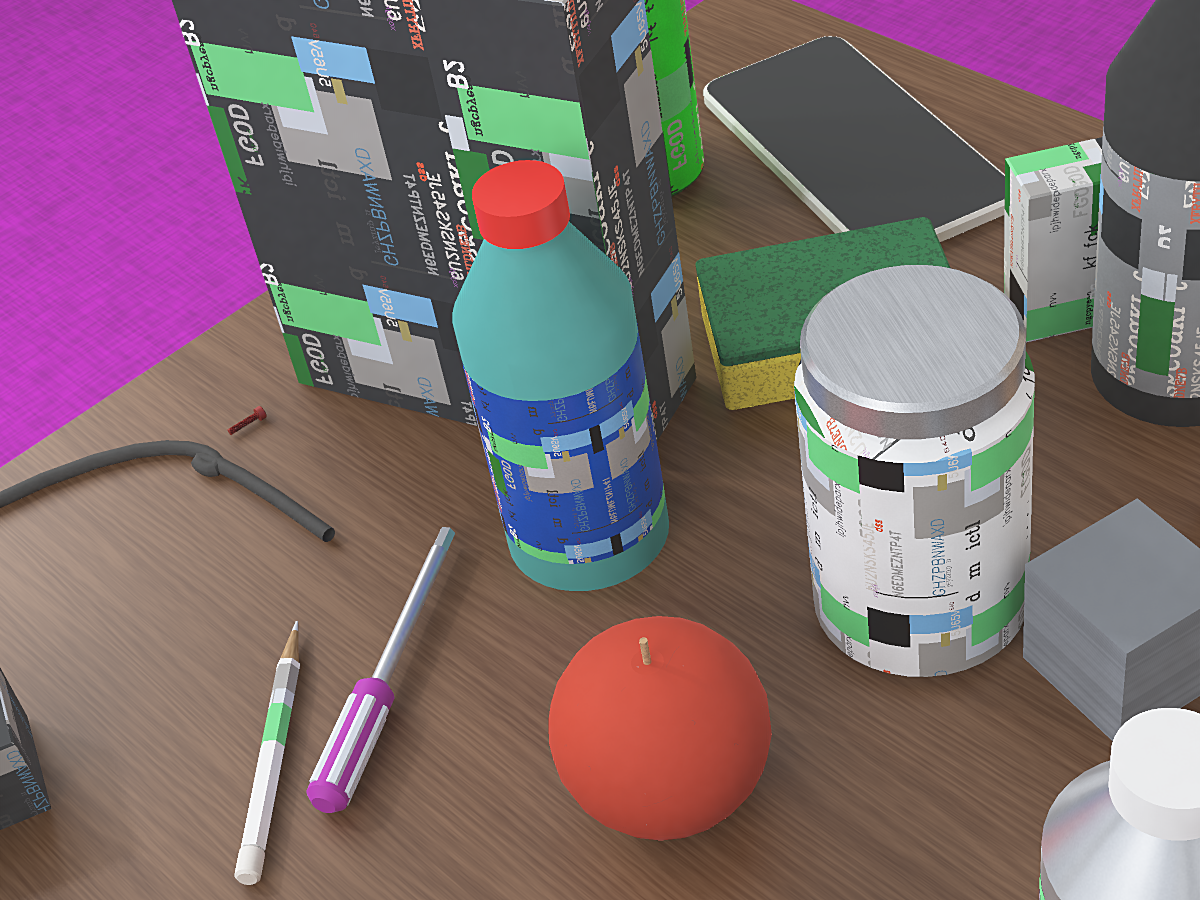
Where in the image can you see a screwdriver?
[370, 701]

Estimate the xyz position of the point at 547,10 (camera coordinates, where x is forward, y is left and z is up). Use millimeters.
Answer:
(609, 17, 139)

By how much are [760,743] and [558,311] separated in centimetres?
15.3

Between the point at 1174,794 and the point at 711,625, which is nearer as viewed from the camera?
the point at 1174,794

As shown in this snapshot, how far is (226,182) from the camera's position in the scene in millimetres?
2089

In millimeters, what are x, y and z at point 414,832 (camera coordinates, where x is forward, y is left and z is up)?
(637, 62, -127)

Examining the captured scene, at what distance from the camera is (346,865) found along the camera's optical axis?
2.071 ft

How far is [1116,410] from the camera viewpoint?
2.404 feet

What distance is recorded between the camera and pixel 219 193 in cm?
207.6

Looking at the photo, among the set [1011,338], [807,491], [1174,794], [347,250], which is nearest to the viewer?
[1174,794]

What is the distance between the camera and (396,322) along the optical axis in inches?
29.61

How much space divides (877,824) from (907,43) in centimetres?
160.9

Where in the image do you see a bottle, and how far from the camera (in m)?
(558, 388), 0.635 m

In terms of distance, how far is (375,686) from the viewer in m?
0.666

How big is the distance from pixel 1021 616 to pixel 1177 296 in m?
0.129

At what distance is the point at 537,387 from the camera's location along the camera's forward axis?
0.634 metres

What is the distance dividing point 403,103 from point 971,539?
0.805 ft

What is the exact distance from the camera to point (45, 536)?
0.765 m

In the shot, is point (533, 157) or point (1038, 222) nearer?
point (533, 157)
